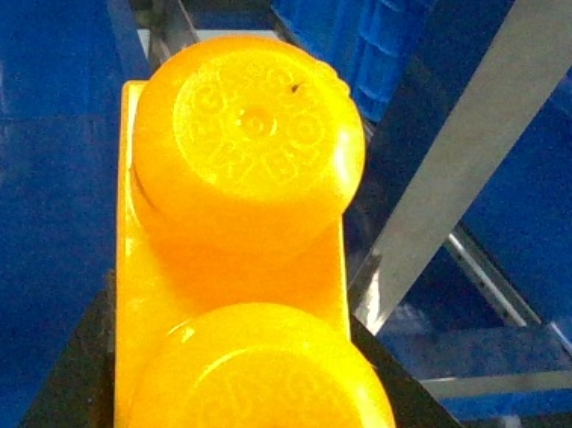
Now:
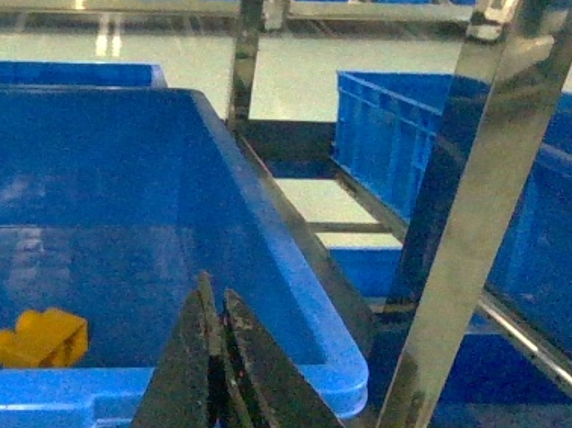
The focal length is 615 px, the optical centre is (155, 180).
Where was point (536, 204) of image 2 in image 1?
hidden
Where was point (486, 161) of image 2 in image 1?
[448, 147]
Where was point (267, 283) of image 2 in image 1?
hidden
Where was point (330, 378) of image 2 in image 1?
out of view
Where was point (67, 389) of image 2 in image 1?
out of view
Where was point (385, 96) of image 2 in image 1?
out of view
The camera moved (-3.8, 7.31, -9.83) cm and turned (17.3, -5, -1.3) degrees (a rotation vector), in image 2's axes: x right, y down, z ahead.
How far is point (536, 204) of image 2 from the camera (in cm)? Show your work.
Match in image 1: hidden, so can't triangulate
Depth: about 59.4 cm
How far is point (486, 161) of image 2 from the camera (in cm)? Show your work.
Match in image 1: (448, 147)
Lens distortion: small
With the camera's turn undone = (448, 147) rotated by (-17.3, 5, 1.3) degrees = (527, 347)
Shift in y = 347 - 161 = 186 px
Pixels from centre = 347 - 180 = 167 px
Depth = (focal length * move down - pixels from centre * move ahead) / shift = (615 * 7.31 - 167 * (-9.83)) / 186 = (4495.65 - (-1641.61)) / 186 = 6137.26 / 186 = 33.0 cm
